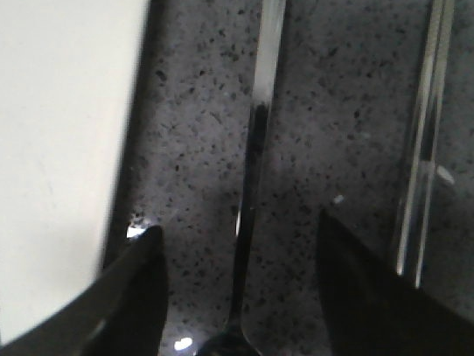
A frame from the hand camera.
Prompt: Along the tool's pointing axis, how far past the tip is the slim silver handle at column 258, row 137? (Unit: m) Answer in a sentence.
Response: Looking down the gripper's axis, the fingertips are behind the slim silver handle at column 258, row 137 by 0.044 m.

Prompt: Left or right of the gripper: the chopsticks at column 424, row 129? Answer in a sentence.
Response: For alignment with the chopsticks at column 424, row 129, the direction of travel is right.

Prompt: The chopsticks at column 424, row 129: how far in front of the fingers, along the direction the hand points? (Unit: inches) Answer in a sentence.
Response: Along the gripper's pointing direction, the chopsticks at column 424, row 129 lies ahead of the fingertips by 1.8 in.

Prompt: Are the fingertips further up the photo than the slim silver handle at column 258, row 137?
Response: No.

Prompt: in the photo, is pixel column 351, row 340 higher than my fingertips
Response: No.

